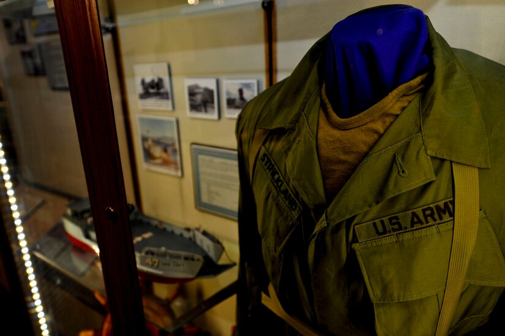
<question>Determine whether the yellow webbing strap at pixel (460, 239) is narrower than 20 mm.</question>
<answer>no</answer>
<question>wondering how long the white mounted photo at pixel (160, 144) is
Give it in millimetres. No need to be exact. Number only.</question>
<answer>176</answer>
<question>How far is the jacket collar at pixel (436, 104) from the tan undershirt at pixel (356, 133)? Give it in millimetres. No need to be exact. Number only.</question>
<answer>123</answer>
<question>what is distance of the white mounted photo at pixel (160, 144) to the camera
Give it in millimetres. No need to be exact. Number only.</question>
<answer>1294</answer>
